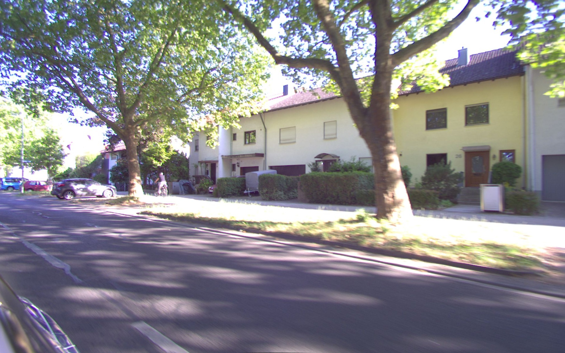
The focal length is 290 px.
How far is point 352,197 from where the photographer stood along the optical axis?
1521 cm

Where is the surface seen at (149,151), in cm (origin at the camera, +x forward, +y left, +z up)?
(2982, 1301, 235)

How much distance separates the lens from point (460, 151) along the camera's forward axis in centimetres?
1741

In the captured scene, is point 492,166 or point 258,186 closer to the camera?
point 492,166

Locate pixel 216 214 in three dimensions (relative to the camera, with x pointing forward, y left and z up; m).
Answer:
(10.63, 2.22, -1.38)

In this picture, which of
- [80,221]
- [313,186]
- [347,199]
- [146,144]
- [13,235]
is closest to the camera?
[13,235]

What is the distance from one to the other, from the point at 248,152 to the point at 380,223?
2092cm

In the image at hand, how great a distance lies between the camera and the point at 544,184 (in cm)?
1391

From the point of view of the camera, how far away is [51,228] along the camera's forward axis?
30.1 feet

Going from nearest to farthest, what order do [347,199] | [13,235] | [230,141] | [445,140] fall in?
1. [13,235]
2. [347,199]
3. [445,140]
4. [230,141]

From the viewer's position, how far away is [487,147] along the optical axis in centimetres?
1589

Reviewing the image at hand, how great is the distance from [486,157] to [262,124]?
1665 centimetres

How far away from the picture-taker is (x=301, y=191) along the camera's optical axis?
1722 cm

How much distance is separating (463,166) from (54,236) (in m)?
19.4

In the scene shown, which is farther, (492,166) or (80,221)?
(492,166)

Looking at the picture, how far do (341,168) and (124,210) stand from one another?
40.5ft

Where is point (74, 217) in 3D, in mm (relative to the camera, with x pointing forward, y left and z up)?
(11788, 8180, -1628)

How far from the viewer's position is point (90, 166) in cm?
4361

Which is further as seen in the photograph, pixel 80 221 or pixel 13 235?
pixel 80 221

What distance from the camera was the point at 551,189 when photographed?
13942mm

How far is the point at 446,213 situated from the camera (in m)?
11.0

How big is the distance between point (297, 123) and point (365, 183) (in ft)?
32.4

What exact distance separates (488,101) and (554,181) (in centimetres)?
524
